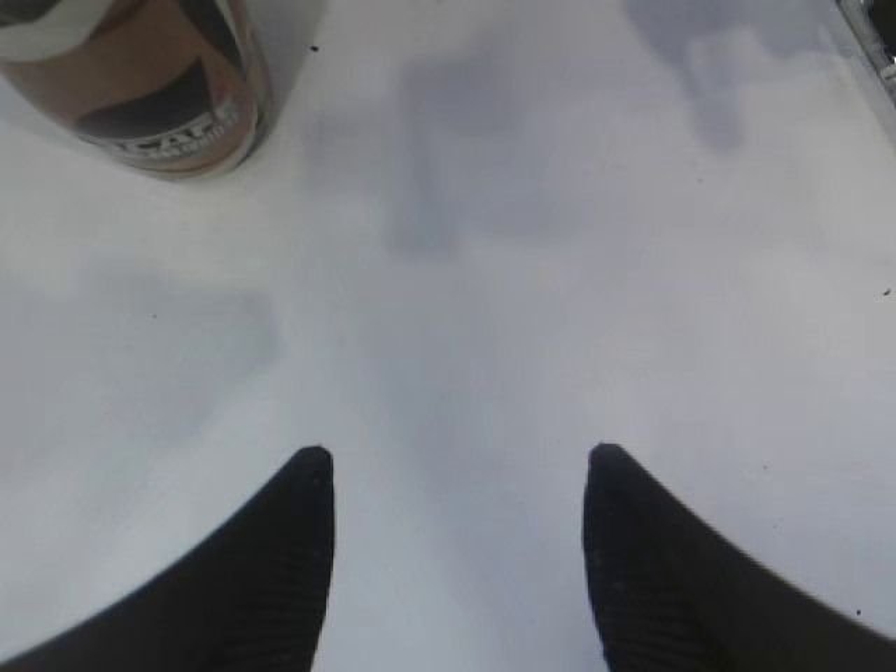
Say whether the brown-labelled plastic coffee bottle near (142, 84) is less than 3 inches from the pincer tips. No
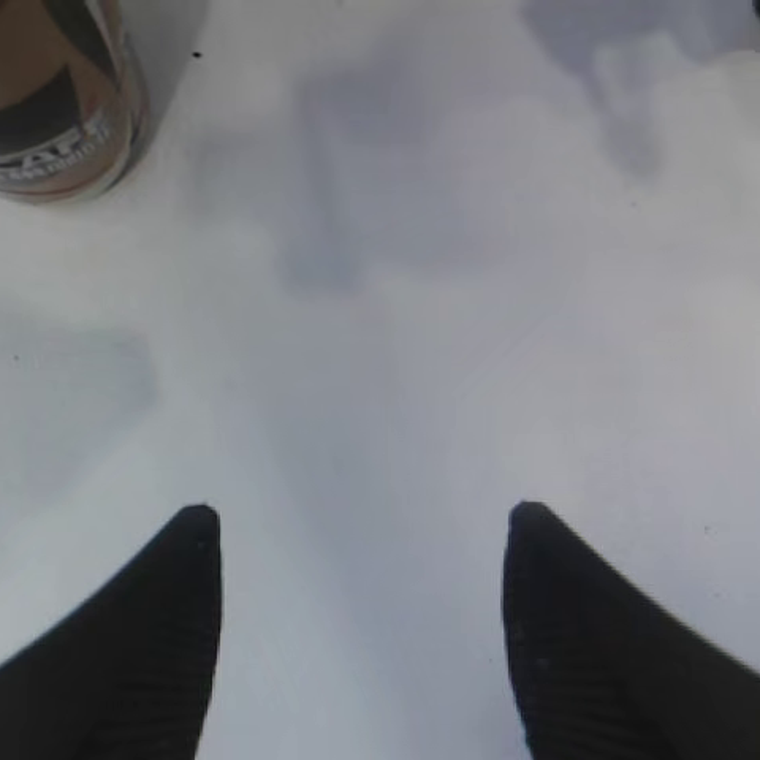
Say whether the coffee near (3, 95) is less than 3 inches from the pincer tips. No
